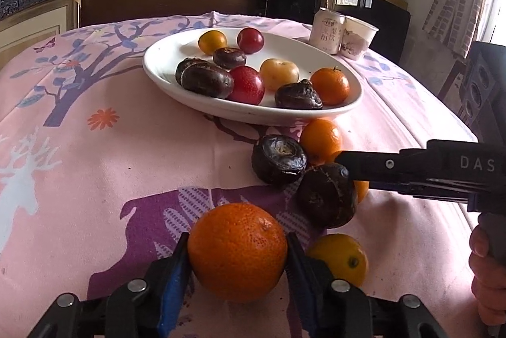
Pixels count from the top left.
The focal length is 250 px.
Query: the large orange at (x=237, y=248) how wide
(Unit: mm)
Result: Looks like 42 mm.
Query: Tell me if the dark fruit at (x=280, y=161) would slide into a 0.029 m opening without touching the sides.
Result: no
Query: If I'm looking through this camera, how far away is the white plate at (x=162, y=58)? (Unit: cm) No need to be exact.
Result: Depth: 26 cm.
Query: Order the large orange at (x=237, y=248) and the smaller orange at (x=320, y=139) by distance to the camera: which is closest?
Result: That's the large orange.
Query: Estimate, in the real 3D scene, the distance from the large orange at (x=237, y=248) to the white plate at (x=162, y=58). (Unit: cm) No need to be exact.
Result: Looks like 26 cm.
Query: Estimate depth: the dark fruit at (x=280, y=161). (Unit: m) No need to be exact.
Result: About 0.17 m from the camera.
